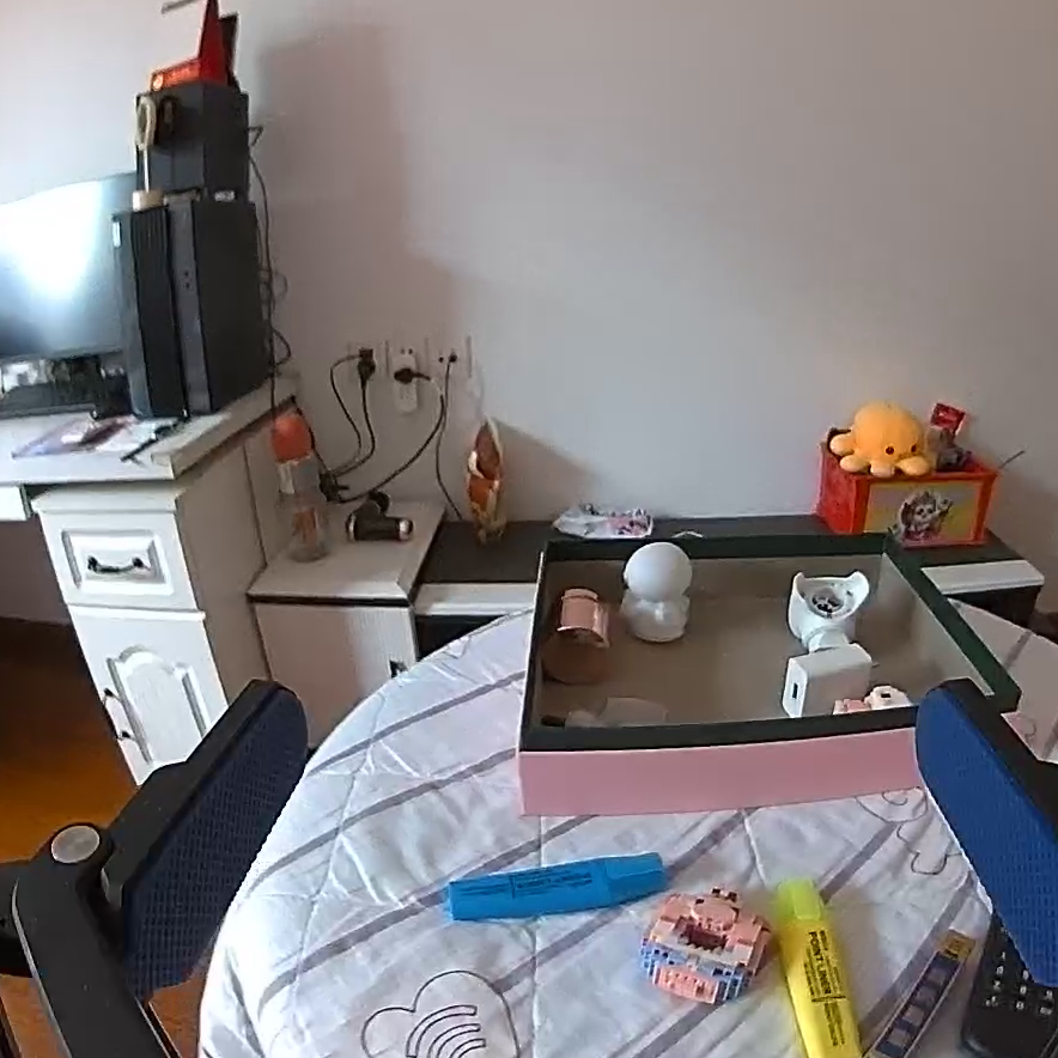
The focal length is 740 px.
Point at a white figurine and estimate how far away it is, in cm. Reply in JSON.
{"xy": [658, 573], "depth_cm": 51.3}
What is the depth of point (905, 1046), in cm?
20.1
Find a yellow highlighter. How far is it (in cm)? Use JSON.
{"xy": [812, 962], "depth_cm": 25.4}
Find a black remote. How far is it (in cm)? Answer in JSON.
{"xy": [1011, 1022], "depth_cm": 20.2}
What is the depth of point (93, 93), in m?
1.21
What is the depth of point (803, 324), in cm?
145.0
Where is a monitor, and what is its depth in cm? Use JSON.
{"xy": [40, 260], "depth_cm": 116.8}
